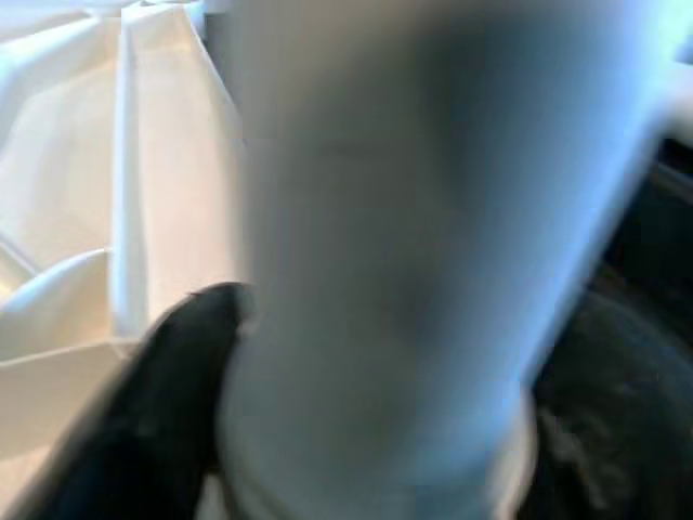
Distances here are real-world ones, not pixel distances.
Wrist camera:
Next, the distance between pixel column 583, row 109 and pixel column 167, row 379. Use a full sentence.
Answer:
A straight line from pixel column 583, row 109 to pixel column 167, row 379 would be 6.7 cm long.
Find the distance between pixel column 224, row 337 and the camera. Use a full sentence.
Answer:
The estimated depth of pixel column 224, row 337 from the camera is 6.8 cm.
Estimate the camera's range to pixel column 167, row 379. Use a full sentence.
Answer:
Pixel column 167, row 379 lies at roughly 6.1 cm from the camera.
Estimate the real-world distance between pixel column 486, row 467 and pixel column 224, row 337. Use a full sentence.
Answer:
The real-world distance between pixel column 486, row 467 and pixel column 224, row 337 is approximately 4.3 cm.
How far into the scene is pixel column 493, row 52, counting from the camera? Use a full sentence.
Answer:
The camera sees pixel column 493, row 52 at a depth of 4.9 cm.
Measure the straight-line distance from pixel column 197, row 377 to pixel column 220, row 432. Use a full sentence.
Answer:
The distance of pixel column 197, row 377 from pixel column 220, row 432 is about 0.9 cm.
